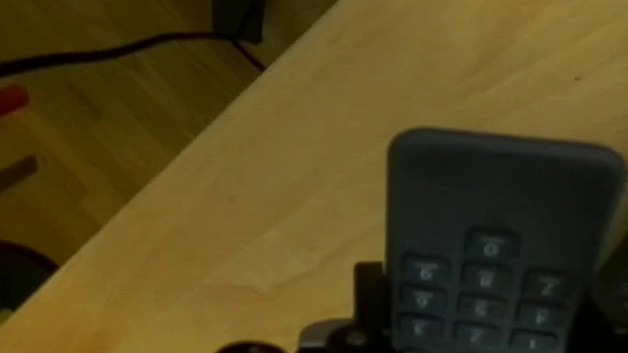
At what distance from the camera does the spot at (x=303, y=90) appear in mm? about 315 millimeters
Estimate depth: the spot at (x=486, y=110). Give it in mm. about 288 millimeters
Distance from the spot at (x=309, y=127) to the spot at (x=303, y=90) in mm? about 19 millimeters
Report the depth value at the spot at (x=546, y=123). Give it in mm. about 281 millimeters
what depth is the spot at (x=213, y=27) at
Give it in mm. about 1181 millimeters
